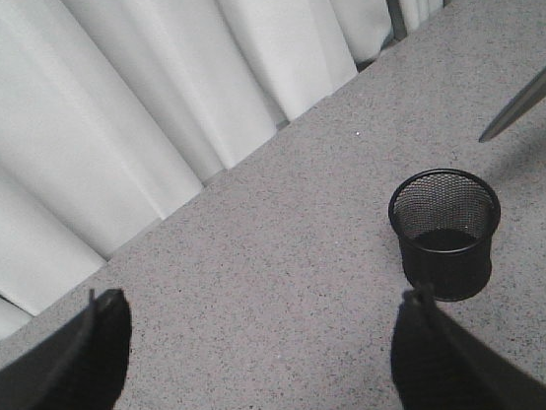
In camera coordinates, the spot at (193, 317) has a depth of 54.3cm.
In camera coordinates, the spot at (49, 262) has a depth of 57.4cm.
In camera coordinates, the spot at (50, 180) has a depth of 55.1cm.
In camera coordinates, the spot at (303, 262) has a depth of 54.5cm.
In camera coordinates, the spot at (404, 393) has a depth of 10.9cm.
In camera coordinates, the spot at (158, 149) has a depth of 57.5cm.
